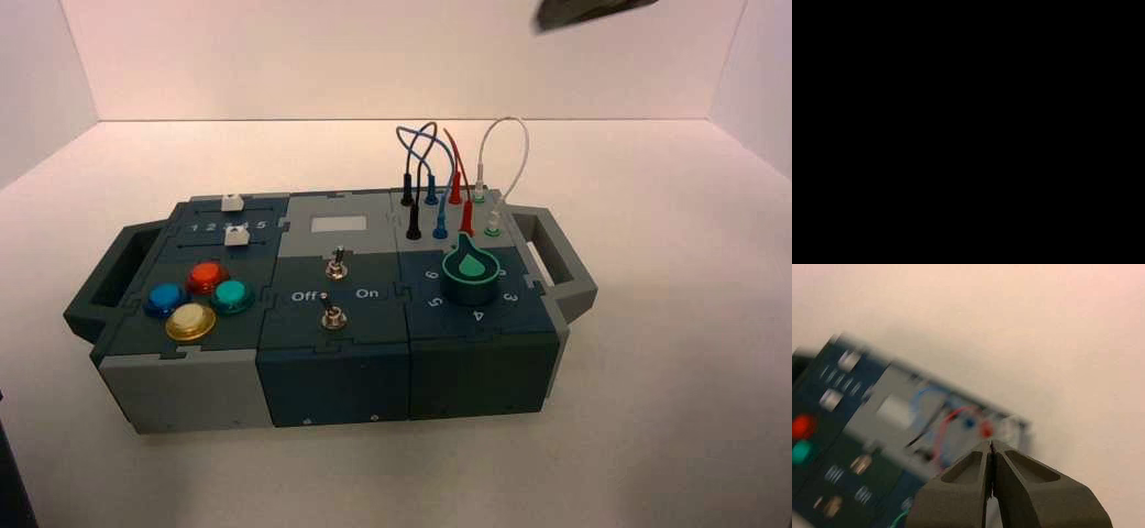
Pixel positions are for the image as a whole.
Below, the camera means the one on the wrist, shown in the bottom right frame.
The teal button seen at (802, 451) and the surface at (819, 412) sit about 5.3cm from each other.
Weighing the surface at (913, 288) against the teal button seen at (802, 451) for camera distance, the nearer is the teal button seen at (802, 451).
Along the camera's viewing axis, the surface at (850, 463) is 32.8cm out.
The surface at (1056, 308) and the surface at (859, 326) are 35.7cm apart.
